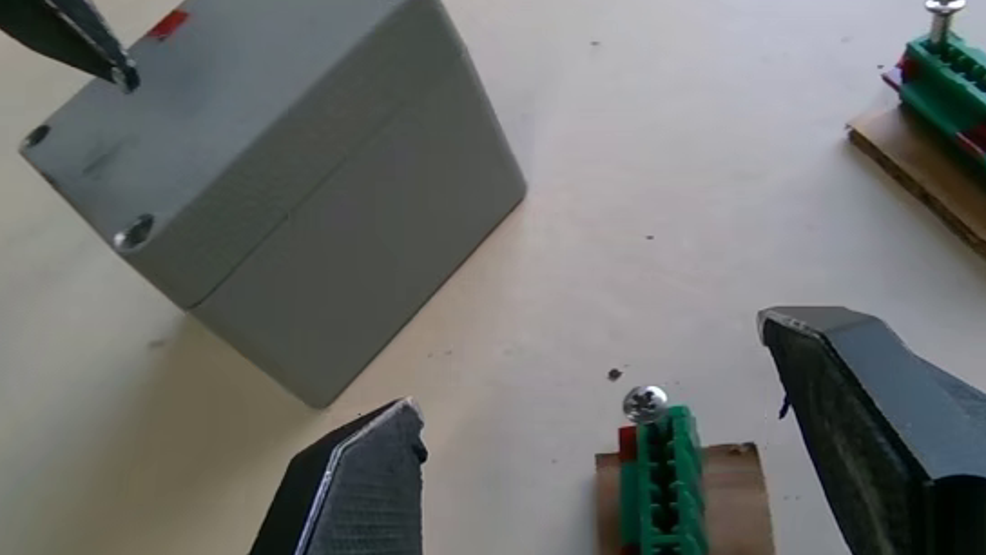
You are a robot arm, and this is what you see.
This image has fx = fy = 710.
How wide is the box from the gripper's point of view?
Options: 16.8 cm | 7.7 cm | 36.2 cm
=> 7.7 cm
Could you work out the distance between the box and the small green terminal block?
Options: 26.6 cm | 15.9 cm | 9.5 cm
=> 9.5 cm
